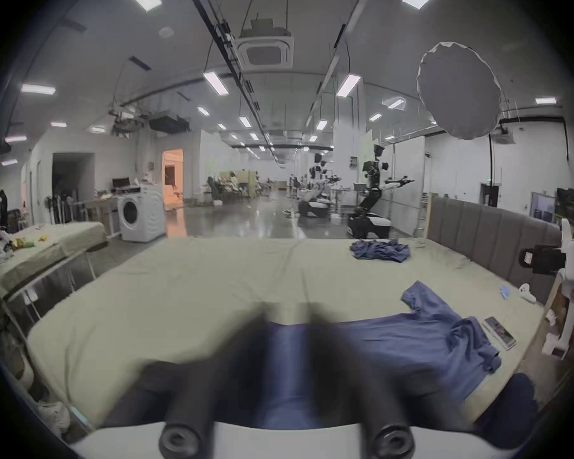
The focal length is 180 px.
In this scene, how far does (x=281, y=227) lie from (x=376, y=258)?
103.42 inches

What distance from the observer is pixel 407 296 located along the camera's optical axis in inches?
19.11

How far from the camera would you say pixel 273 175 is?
294.57 inches

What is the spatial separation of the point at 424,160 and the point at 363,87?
16.865ft

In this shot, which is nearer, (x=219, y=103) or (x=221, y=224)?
(x=221, y=224)

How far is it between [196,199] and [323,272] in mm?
6820

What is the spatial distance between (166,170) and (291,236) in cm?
646.5

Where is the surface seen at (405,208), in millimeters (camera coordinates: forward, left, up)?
(2850, -2198, 390)

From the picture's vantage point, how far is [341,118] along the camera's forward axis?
5.534 metres

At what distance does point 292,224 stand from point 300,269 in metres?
2.984

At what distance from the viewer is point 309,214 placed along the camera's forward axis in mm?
4401

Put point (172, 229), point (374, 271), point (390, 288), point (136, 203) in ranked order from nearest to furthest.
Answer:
point (390, 288)
point (374, 271)
point (136, 203)
point (172, 229)

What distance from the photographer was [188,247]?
2.956 feet

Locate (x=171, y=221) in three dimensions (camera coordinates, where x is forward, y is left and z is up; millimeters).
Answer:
(3734, 2764, 192)

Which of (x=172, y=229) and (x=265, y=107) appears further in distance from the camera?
(x=265, y=107)

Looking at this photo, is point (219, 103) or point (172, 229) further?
point (219, 103)

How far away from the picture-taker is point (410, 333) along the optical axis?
1.097 ft

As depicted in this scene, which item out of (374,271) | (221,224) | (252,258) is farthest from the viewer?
(221,224)

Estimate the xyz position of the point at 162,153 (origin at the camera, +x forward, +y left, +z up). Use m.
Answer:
(5.809, 5.104, 3.118)

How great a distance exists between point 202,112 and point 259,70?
2.946 metres

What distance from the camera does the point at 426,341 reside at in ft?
0.962

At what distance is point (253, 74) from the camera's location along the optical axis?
498.8 cm

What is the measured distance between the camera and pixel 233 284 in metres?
0.584
